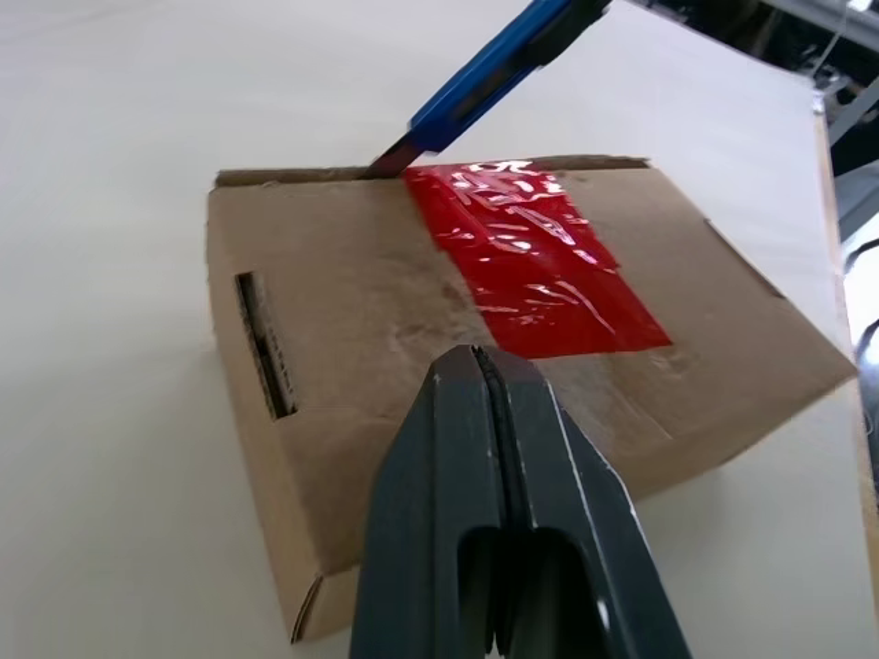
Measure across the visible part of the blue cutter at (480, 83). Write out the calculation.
Physical size ≈ 1.1 cm
Edges: (464, 66), (497, 101)
Size in the image = √((497 − 464)² + (101 − 66)²) = 48 px
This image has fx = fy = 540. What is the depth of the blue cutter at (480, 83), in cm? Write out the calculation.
Distance = focal length × physical size ÷ size in the image = 540 × 1.1 ÷ 48 = 12.4 cm
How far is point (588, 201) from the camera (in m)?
0.167
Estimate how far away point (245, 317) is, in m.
0.112
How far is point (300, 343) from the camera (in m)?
0.108
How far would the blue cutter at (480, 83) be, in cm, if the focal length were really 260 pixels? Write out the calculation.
Distance = focal length × physical size ÷ size in the image = 260 × 1.1 ÷ 48 = 6.0 cm
